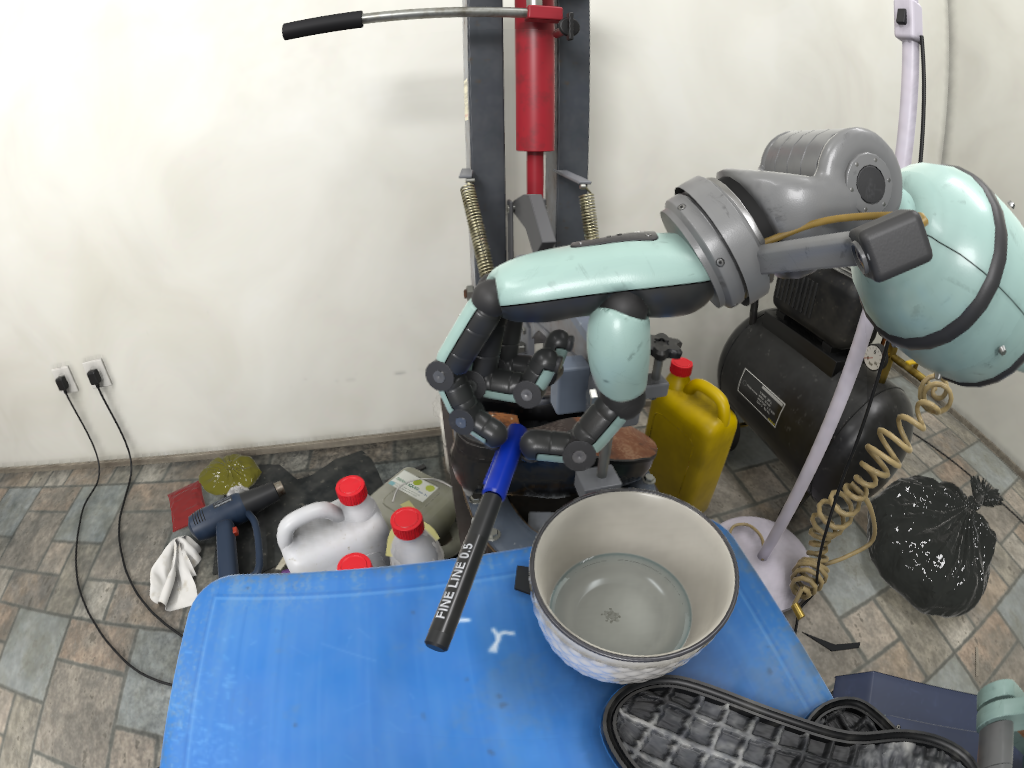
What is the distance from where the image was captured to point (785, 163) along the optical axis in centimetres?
17.2

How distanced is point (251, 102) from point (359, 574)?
0.911 meters

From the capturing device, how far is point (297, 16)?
0.608 meters

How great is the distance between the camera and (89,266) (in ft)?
2.407

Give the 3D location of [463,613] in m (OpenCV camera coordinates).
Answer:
(-0.029, 0.137, 0.245)

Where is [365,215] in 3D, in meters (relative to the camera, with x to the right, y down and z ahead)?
(-0.306, -0.352, 0.866)

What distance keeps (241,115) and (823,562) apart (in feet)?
4.737

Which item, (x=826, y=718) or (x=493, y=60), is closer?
(x=826, y=718)

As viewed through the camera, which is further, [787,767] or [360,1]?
[360,1]

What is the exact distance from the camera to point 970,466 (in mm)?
932

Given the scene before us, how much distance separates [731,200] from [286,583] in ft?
1.092

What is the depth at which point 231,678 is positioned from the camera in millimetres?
190

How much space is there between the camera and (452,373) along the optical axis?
21.2cm

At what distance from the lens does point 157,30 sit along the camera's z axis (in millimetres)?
521

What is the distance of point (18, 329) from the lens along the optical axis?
2.380 ft

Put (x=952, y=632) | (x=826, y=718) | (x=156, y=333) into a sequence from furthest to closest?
(x=156, y=333) → (x=952, y=632) → (x=826, y=718)

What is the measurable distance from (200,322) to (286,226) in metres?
0.328

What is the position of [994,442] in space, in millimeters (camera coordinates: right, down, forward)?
(1785, 216, 971)

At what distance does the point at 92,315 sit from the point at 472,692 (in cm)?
125.6

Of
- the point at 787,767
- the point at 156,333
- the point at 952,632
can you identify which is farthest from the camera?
the point at 156,333

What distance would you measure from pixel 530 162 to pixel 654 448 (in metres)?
0.461

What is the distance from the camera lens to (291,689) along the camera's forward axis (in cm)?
19.2
